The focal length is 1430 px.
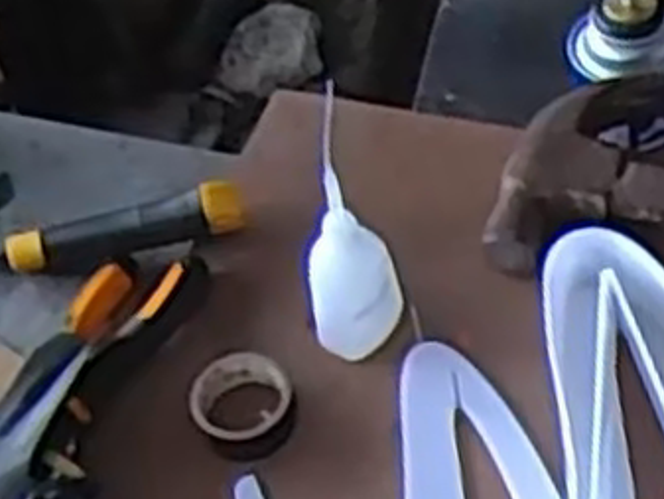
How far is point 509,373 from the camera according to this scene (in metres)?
0.64

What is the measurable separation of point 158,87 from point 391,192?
106.2cm

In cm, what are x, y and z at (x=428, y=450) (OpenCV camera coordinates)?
(4.2, 8.7, 61.9)

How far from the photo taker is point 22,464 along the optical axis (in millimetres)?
609

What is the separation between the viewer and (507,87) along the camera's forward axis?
102.2cm

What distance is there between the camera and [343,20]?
170.2cm

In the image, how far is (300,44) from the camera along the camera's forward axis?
1.68 metres

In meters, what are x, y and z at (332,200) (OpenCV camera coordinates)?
(0.000, -0.021, 0.596)

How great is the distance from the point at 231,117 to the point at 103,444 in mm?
1064

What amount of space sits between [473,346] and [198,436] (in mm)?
131

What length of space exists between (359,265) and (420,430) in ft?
0.25

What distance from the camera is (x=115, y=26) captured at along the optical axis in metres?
1.71

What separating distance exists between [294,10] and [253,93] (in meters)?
0.11

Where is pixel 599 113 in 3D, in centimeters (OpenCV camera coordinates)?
(13.2, -6.7, 70.0)

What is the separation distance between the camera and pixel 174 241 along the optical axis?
0.71 m

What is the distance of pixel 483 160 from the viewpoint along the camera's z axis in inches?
28.13

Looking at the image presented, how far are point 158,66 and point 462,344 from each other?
115.6 cm

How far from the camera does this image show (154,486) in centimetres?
62.1
